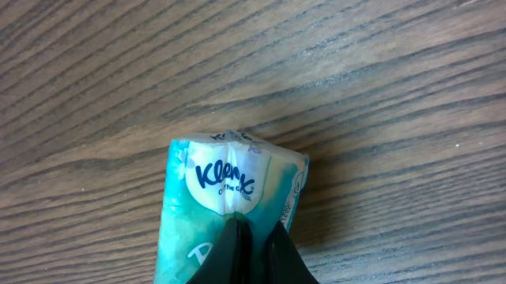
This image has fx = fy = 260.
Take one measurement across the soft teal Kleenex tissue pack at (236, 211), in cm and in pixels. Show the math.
Actual size: about 4.7 cm
Opposite edges: (163, 203), (292, 218)
Apparent size = sqrt((292 - 163)^2 + (218 - 203)^2) = 130 px
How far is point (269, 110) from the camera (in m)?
0.106
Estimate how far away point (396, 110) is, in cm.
9.7
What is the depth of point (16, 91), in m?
0.129
